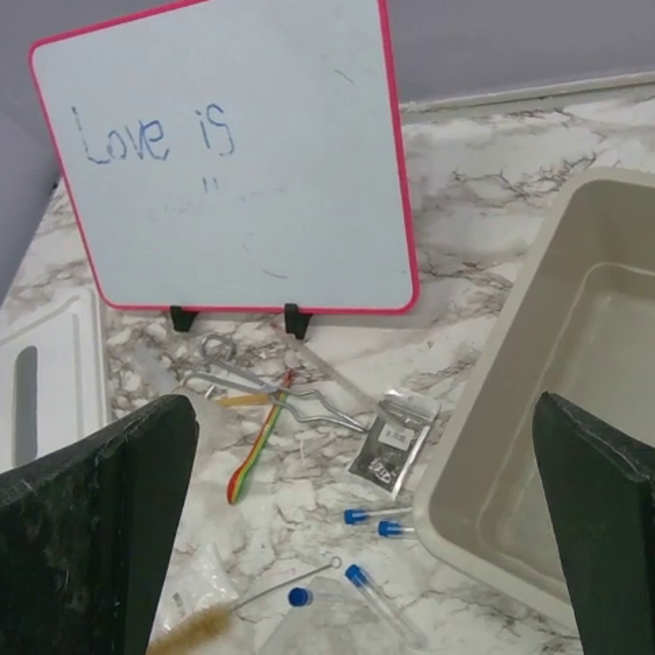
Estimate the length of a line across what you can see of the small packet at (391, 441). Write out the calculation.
Real size ≈ 9.1 cm
Edge pixels: (371, 482), (415, 393)
Apparent size = √((415 − 371)² + (482 − 393)²) = 99 px
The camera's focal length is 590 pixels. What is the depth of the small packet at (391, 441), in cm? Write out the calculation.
Depth = focal length × real size ÷ apparent size = 590 × 9.1 ÷ 99 = 54.2 cm
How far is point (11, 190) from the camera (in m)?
0.902
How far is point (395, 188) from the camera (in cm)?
51.5
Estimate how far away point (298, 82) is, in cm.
51.4
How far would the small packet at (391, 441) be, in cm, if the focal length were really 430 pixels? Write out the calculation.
Depth = focal length × real size ÷ apparent size = 430 × 9.1 ÷ 99 = 39.5 cm
